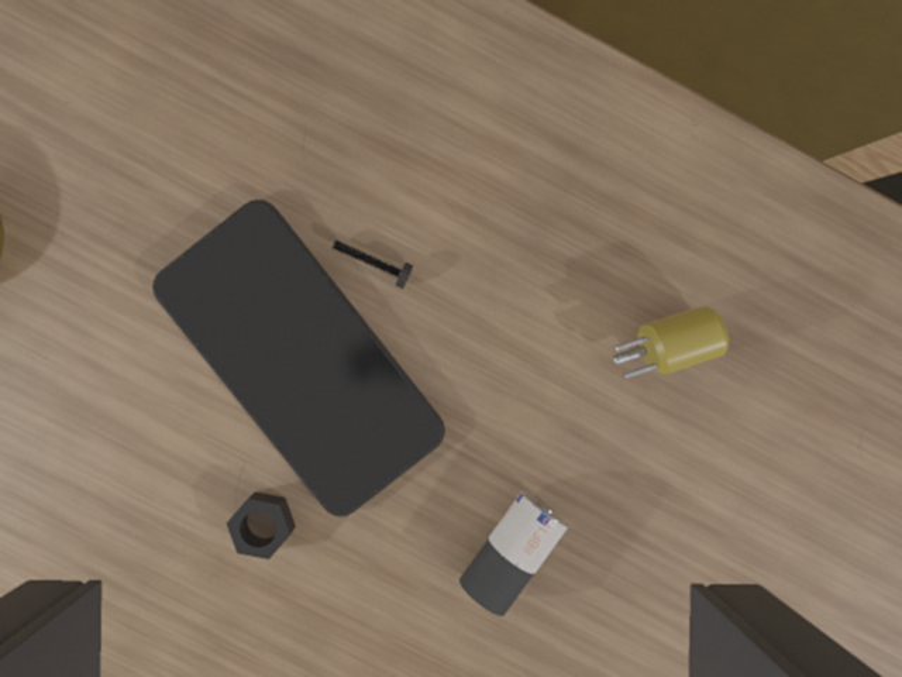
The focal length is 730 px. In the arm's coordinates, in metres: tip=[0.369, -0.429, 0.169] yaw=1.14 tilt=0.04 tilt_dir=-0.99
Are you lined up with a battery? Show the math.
Battery: pixel (512, 553)
Where the gripper would land: (426, 419)
Offset right in the picture ≈ 0.039 m
Offset up in the picture ≈ -0.057 m
Picture right, in the arm's axes = (cos(yaw), sin(yaw)) = (cos(1.14), sin(1.14)) = (0.418, 0.909)
Picture up, in the arm's axes = (-sin(yaw), cos(yaw)) = (-0.909, 0.418)
Move = offset right × picture right + offset up × picture up = 0.039 × (0.418, 0.909) + (-0.057) × (-0.909, 0.418) = (0.068, 0.012) m
New position = tip + move = (0.369, -0.429) + (0.068, 0.012) = (0.437, -0.417) m
Distance to move = √(0.068² + 0.012²) = 0.069 m
Lined up (within 0.02 m)? 0.069 ≥ 0.02, so no
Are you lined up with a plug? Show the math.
Plug: pixel (677, 342)
Where the gripper would land: (426, 419)
Offset right in the picture ≈ 0.107 m
Offset up in the picture ≈ 0.038 m
Picture right, in the arm's axes = (cos(yaw), sin(yaw)) = (cos(1.14), sin(1.14)) = (0.418, 0.909)
Picture up, in the arm's axes = (-sin(yaw), cos(yaw)) = (-0.909, 0.418)
Move = offset right × picture right + offset up × picture up = 0.107 × (0.418, 0.909) + 0.038 × (-0.909, 0.418) = (0.010, 0.113) m
New position = tip + move = (0.369, -0.429) + (0.010, 0.113) = (0.379, -0.316) m
Distance to move = √(0.010² + 0.113²) = 0.113 m
Lined up (within 0.02 m)? 0.113 ≥ 0.02, so no
